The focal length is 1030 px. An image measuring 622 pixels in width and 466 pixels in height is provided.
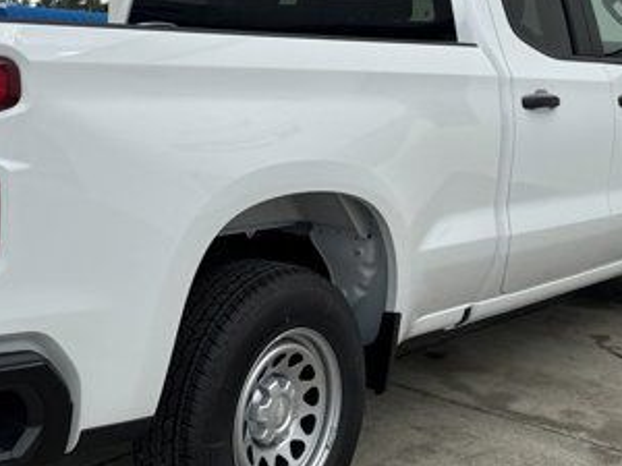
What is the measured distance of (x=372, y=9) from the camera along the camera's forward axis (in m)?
3.90

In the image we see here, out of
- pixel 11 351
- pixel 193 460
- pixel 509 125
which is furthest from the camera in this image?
pixel 509 125

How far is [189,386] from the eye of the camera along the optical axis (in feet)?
8.65

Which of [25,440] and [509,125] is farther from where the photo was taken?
[509,125]

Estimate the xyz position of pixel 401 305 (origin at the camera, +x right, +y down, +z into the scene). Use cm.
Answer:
(28, 23, 339)

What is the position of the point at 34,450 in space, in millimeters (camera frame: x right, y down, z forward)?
(-607, 478, 2258)

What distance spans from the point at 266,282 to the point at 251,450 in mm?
510

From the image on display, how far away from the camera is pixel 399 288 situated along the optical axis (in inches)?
133

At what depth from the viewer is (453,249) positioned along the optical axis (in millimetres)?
3599

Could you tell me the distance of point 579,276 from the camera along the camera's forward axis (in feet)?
15.2

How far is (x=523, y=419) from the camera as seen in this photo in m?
4.33

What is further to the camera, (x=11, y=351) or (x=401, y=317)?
(x=401, y=317)

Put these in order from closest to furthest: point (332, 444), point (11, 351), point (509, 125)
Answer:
point (11, 351) → point (332, 444) → point (509, 125)

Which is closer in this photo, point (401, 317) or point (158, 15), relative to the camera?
point (401, 317)

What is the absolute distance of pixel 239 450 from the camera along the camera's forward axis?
287 cm

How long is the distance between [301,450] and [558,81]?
1817 mm

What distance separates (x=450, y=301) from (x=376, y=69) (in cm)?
100

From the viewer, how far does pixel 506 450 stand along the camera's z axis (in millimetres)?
3992

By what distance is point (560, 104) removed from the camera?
407 cm

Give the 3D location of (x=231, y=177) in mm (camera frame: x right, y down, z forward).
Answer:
(-203, -143, 2626)

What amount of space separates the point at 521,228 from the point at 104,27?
212cm

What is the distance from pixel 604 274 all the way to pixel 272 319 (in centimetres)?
252

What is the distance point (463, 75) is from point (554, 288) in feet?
4.26
